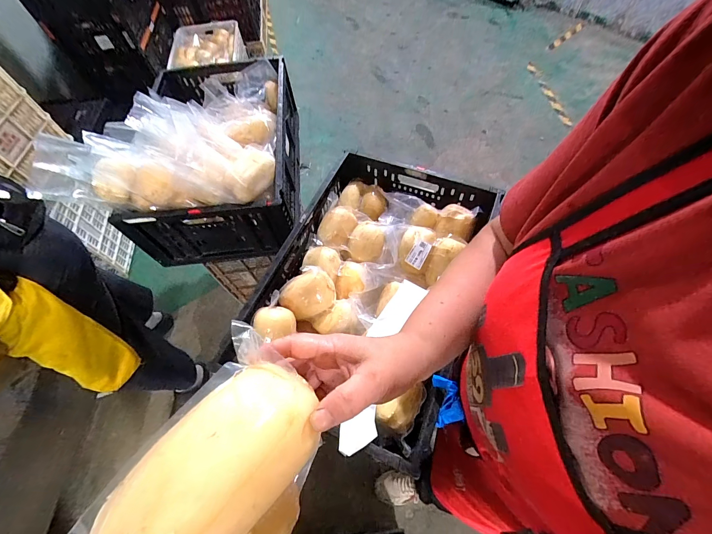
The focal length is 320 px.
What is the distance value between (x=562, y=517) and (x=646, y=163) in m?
0.229

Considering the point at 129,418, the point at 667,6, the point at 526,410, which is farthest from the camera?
the point at 667,6

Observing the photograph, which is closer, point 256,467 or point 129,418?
point 256,467

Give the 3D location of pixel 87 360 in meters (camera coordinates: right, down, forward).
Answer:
(-0.669, 0.233, 0.791)

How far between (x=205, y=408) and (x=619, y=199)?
0.996 feet

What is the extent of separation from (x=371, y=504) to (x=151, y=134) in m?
1.271

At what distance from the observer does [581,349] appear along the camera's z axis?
0.214 meters

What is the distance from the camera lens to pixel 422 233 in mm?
706

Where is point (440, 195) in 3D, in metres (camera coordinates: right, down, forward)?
(0.208, -0.176, 0.782)

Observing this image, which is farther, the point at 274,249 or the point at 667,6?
the point at 667,6

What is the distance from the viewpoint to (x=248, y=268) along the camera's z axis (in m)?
1.158

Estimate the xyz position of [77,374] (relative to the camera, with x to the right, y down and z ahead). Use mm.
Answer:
(-704, 273, 801)

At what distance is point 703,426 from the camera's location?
5.86 inches

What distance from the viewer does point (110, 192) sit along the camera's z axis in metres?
0.674

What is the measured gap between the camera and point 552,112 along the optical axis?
6.103ft

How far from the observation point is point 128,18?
1.585 metres

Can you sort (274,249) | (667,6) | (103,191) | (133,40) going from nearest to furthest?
(103,191), (274,249), (133,40), (667,6)

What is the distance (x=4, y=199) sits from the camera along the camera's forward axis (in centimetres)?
62.8

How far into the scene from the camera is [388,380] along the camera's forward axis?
0.816 feet

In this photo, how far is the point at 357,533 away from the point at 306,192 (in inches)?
57.87

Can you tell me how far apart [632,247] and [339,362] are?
0.215m

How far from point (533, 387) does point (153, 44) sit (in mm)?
2430

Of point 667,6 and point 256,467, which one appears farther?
point 667,6
